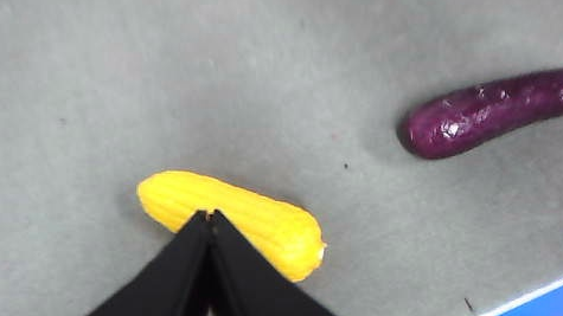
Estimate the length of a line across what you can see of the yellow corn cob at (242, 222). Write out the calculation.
Actual size ≈ 13.5 cm
Edges: (142, 181), (322, 255)
Size in pixels = √((322 − 142)² + (255 − 181)²) = 195 px
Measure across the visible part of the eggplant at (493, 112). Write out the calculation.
Actual size ≈ 3.6 cm
Edges: (483, 84), (501, 134)
Size in pixels = √((501 − 483)² + (134 − 84)²) = 53 px
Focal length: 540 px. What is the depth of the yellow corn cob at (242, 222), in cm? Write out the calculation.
Distance from the camera = focal length × actual size / size in pixels = 540 × 13.5 / 195 = 37.4 cm
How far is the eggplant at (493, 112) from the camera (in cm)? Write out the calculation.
Distance from the camera = focal length × actual size / size in pixels = 540 × 3.6 / 53 = 36.7 cm
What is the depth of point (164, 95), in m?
0.447
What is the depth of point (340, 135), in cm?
40.5
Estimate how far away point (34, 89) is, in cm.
47.0
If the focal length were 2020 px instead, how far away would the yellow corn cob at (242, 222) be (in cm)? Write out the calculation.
Distance from the camera = focal length × actual size / size in pixels = 2020 × 13.5 / 195 = 139.8 cm
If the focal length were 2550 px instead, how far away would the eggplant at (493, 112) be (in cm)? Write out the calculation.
Distance from the camera = focal length × actual size / size in pixels = 2550 × 3.6 / 53 = 173.2 cm
